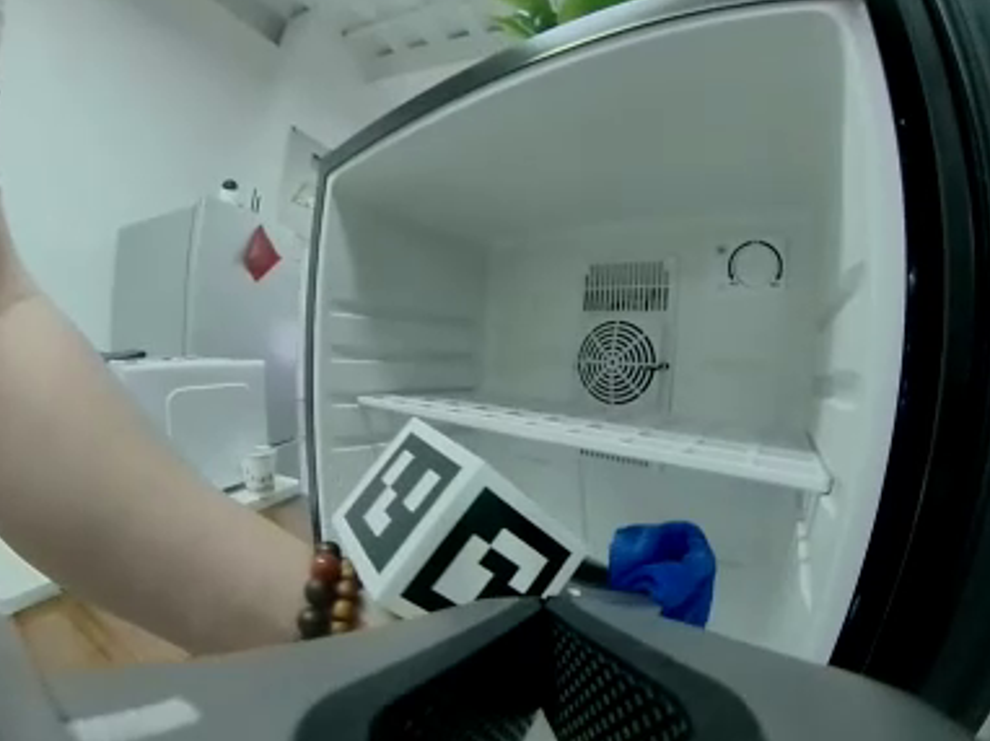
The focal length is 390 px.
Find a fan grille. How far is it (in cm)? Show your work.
Pixel: (618, 361)
Edges: (588, 334), (645, 391)
Span in the image = sqrt((645 - 588)**2 + (391 - 334)**2) = 81 px
Physical span ~ 7.9 cm
Depth = focal length * physical span / span in the image = 390 * 7.9 / 81 = 38.0 cm
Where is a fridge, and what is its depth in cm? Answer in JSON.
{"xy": [203, 288], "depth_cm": 97.0}
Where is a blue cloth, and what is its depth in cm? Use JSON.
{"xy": [651, 555], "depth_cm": 24.2}
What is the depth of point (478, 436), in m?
0.48
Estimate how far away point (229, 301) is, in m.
1.08
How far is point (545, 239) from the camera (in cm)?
41.0
